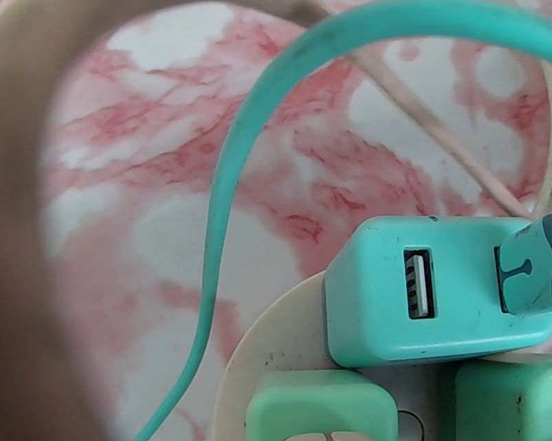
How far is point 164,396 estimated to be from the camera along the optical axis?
0.140 m

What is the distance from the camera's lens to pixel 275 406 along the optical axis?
0.072 metres

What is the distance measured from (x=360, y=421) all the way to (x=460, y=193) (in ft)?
0.373

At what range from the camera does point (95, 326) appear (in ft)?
0.472

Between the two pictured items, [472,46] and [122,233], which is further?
[472,46]

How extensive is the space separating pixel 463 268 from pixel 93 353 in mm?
119

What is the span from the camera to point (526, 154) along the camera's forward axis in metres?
0.167

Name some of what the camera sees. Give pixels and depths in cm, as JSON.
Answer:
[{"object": "round white socket", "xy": [277, 331], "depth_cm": 12.2}, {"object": "mint plug", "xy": [322, 397], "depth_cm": 7.2}]

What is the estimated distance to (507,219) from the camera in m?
0.083

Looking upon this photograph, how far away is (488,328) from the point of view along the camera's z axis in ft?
0.252

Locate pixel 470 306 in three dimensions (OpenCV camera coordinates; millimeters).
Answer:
(35, 15, 78)

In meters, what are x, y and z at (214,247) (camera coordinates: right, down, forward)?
(-0.020, 0.009, 0.152)

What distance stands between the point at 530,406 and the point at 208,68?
0.495ft

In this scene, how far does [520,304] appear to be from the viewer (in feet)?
0.247

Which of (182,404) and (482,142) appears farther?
(482,142)

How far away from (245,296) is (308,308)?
0.034 metres

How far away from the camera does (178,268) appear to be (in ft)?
0.492
